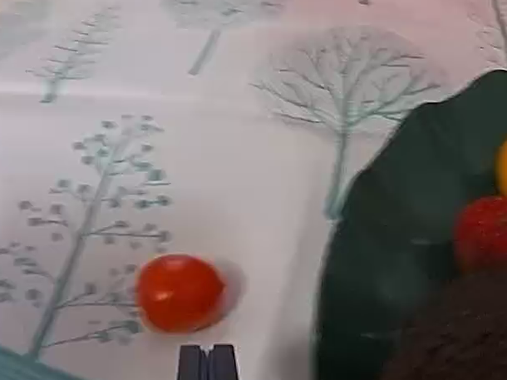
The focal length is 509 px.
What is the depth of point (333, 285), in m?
0.154
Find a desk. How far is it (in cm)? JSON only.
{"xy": [51, 118], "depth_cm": 26.1}
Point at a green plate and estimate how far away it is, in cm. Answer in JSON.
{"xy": [401, 168], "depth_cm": 17.6}
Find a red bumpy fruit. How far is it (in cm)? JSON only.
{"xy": [500, 235], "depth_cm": 14.8}
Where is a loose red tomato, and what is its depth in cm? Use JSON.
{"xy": [180, 294], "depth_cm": 16.9}
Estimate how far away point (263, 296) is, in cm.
18.4
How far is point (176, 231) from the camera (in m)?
0.206
